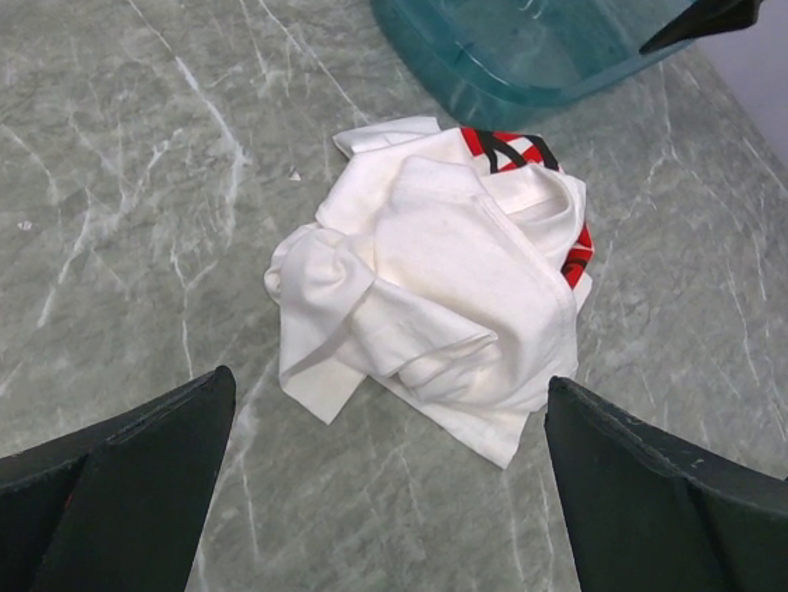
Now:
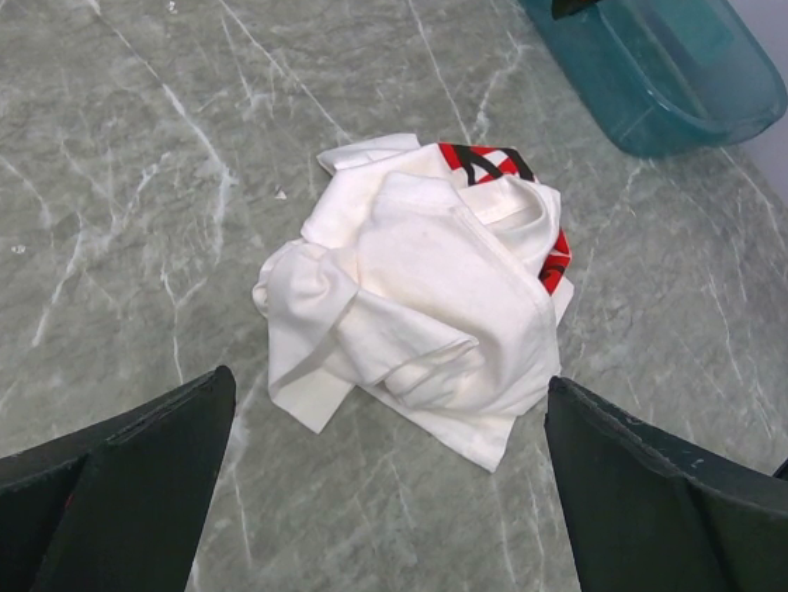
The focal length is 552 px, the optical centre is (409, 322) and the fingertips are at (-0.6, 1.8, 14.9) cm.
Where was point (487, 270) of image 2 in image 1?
[508, 262]
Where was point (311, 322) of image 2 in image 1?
[325, 311]
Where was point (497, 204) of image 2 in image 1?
[520, 194]
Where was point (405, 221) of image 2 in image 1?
[425, 208]
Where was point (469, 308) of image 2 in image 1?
[489, 301]
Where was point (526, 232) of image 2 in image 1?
[550, 224]
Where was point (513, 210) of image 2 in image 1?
[536, 200]
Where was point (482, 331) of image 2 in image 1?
[501, 325]
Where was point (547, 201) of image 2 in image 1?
[572, 192]
